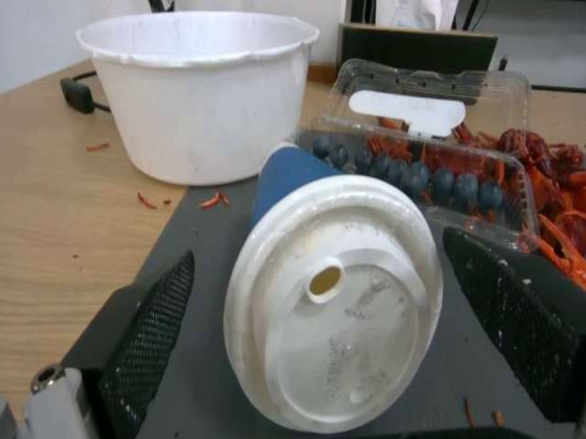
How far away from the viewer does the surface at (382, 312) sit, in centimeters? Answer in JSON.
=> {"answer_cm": 11.3}
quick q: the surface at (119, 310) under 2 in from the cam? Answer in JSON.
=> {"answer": false}
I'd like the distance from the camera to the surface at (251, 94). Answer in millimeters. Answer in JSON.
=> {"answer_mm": 246}
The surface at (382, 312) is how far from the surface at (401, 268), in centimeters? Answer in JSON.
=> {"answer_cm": 1.5}
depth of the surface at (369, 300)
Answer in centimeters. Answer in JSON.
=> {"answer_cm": 11.1}
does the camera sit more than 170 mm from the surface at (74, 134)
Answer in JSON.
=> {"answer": true}
